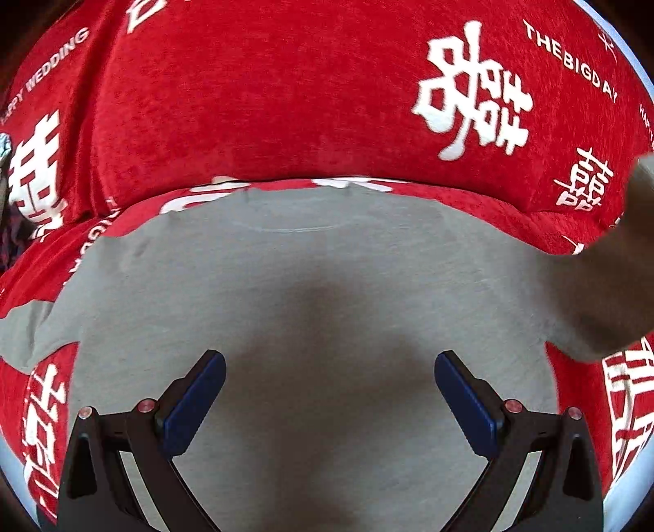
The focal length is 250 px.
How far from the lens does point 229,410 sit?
13.5 centimetres

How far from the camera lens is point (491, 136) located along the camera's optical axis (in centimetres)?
23.9

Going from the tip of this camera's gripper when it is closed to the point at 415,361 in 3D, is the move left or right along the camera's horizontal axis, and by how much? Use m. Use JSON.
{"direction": "right", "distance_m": 0.059}

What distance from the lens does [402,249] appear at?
0.732 feet

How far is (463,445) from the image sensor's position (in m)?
0.119

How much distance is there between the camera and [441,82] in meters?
0.203

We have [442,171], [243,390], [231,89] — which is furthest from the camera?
[442,171]

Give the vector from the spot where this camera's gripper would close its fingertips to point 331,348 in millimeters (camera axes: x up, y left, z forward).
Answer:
(-11, -2, 33)

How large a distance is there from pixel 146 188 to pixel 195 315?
11.20 inches

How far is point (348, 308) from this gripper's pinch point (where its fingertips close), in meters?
0.056

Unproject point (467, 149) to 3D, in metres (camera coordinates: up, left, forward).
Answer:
(0.168, -0.179, 0.259)

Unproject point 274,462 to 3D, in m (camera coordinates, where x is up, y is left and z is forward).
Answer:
(-0.106, 0.032, 0.116)

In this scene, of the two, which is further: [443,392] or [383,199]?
[383,199]

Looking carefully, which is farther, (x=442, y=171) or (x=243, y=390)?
(x=442, y=171)

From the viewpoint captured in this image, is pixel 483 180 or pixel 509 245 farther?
pixel 483 180

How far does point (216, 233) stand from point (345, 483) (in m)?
0.244

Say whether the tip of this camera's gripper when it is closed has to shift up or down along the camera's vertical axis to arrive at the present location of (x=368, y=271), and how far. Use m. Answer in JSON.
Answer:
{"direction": "up", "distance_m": 0.042}

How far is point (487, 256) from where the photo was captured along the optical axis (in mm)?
219

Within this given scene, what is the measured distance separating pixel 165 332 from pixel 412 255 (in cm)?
22.0

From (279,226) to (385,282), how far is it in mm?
119

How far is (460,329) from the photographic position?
0.171 meters

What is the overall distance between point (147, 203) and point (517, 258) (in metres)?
0.512

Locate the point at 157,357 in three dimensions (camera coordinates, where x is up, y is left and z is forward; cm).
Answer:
(-5.9, 12.9, 15.2)

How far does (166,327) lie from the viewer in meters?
0.168

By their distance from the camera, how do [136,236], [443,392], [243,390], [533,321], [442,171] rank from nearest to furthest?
[443,392] → [243,390] → [533,321] → [136,236] → [442,171]

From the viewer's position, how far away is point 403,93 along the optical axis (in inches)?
8.55

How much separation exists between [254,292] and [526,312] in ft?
0.782
